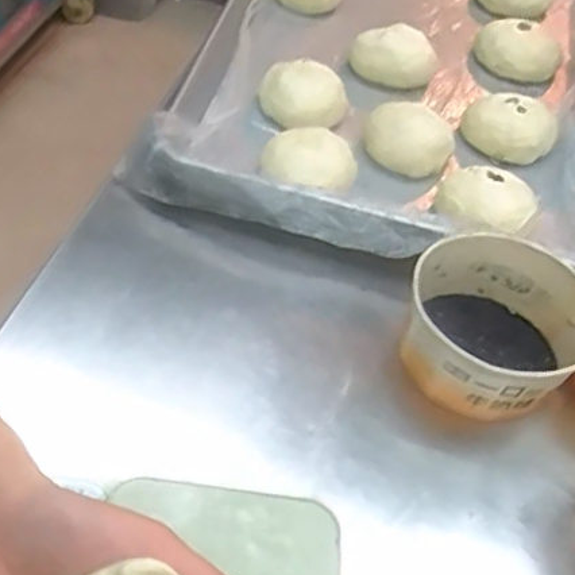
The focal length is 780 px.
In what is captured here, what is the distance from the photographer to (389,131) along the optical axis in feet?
2.53

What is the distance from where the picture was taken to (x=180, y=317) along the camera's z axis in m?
0.61

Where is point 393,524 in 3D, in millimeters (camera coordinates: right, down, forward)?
(68, 157, 514)

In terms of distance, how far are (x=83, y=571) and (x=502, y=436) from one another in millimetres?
392

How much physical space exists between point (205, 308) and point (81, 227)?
0.14 meters

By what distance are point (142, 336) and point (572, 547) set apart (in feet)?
1.09

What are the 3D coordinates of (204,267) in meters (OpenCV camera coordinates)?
(-0.073, -0.015, 0.663)

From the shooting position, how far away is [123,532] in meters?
0.27

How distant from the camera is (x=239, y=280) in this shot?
0.66 meters

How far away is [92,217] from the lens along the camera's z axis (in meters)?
0.68

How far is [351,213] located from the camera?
25.53 inches

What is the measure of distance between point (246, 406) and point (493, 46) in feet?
1.85

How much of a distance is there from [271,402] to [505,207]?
28.5 cm

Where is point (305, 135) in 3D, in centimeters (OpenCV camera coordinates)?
(1.2, -13.2, 71.6)

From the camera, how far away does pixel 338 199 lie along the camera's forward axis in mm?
656

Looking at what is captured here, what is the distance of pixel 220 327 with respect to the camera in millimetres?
607

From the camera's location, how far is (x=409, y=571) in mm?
498

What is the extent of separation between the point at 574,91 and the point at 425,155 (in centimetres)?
24.9
